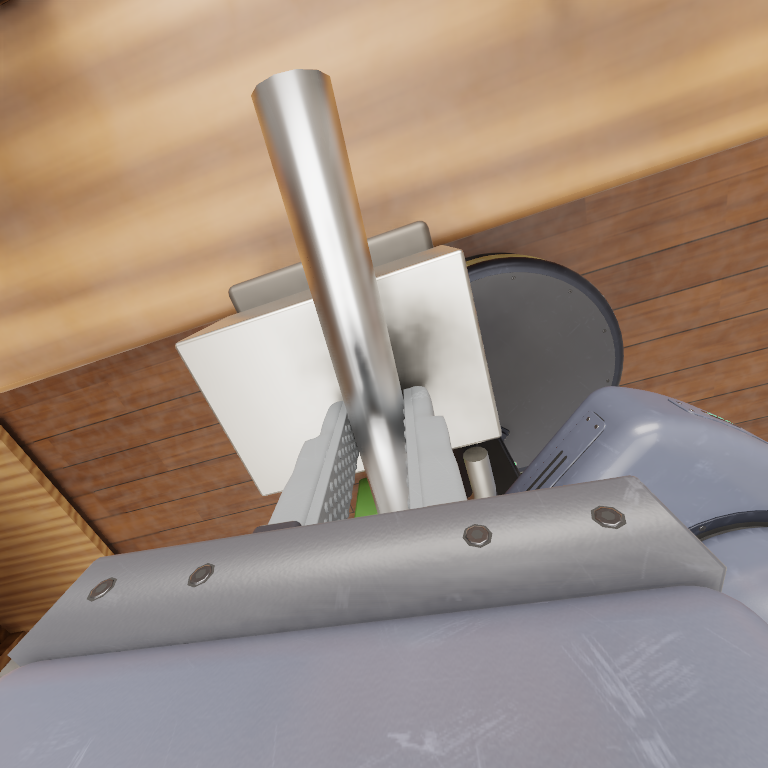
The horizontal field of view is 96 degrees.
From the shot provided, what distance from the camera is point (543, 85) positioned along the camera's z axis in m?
0.198

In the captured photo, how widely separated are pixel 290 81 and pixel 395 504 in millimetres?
146

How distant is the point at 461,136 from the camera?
20.8 centimetres

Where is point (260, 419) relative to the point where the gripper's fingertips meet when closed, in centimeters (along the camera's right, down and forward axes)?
(-5.8, 0.4, 0.9)

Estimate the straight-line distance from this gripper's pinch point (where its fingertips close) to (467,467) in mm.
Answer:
53

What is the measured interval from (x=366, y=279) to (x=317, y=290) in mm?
17

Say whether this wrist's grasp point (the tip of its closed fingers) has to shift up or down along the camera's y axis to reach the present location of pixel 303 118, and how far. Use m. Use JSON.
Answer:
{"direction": "up", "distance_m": 0.086}

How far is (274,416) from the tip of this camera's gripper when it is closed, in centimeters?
5.2

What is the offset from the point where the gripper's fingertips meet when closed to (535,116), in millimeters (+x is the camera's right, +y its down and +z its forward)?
(91, -172, 48)

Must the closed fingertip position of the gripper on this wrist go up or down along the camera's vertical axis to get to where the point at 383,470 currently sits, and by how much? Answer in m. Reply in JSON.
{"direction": "down", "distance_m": 0.022}

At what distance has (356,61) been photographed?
0.195 m

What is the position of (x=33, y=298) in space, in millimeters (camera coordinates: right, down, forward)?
(-260, -63, 254)

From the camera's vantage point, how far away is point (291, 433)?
167mm

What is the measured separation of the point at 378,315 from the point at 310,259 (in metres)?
0.029

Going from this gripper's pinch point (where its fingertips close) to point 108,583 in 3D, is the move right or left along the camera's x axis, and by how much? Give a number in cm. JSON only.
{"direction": "left", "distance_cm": 5.2}

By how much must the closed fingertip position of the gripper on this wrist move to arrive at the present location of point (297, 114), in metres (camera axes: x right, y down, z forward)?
(-0.023, -0.087, -0.062)

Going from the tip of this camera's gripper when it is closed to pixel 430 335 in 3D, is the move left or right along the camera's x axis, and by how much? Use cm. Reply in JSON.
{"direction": "right", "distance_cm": 2.1}

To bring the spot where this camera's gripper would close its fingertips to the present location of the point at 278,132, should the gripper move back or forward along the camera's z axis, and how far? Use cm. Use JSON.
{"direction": "back", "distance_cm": 5.9}

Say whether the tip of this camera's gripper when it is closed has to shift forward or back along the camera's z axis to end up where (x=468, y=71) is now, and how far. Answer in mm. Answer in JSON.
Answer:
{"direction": "forward", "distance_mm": 41}

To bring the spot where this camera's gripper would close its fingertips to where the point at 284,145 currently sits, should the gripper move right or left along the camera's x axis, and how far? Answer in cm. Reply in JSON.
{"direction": "left", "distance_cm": 2.7}
